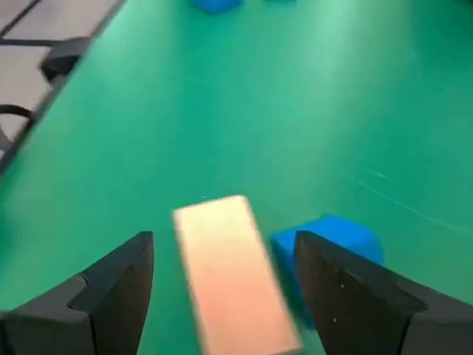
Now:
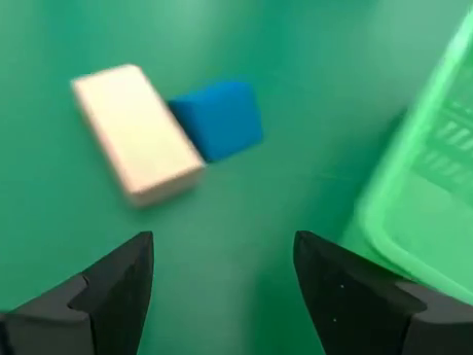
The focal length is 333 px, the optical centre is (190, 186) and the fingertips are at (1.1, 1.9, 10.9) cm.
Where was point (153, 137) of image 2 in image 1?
[247, 300]
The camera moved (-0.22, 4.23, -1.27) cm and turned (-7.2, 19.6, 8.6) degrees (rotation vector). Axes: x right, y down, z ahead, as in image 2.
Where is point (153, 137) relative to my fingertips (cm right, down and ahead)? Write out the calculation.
Match in image 1: (247, 300)
Lens distortion: small
Without the rotation = (247, 300) rotated by (7.2, -19.6, -8.6) degrees = (145, 253)
Shift in y = 253 - 137 = 116 px
Pixels from centre = 253 - 186 = 67 px
Depth = (focal length * move down - pixels from centre * move ahead) / shift = (333 * 4.23 - 67 * (-1.27)) / 116 = (1408.59 - (-85.09)) / 116 = 1493.68 / 116 = 12.9 cm
Right of the camera = (x - centre x) * depth / focal length = (153 - 190) * 12.9 / 333 = -1.4 cm
Down from the camera = (y - centre y) * depth / focal length = (137 - 186) * 12.9 / 333 = -1.9 cm
Offset = (right, down, depth) - fingertips = (-1.4, -1.9, 12.9) - (1.1, 1.9, 10.9) = (-2.5, -3.8, 2.0) cm
Would closing now pinch that exact spot? no
